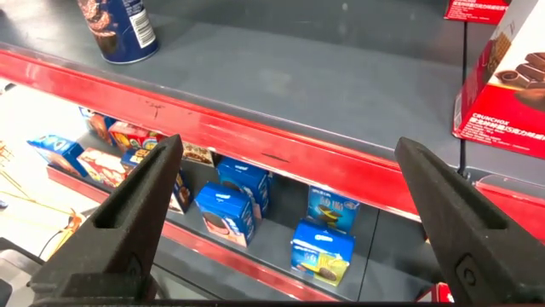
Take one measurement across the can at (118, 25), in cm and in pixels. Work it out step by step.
Physical size: about 6.1 cm
Edges: (94, 36), (148, 13)
Apparent size = sqrt((148 - 94)^2 + (36 - 13)^2) = 59 px
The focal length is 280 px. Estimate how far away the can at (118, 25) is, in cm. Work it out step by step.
Depth = focal length * physical size / apparent size = 280 * 6.1 / 59 = 28.9 cm
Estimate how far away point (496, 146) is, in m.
0.21
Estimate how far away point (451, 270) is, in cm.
8.5
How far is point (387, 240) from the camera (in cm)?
60.3
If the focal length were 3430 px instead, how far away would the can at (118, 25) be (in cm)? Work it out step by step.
Depth = focal length * physical size / apparent size = 3430 * 6.1 / 59 = 354.6 cm
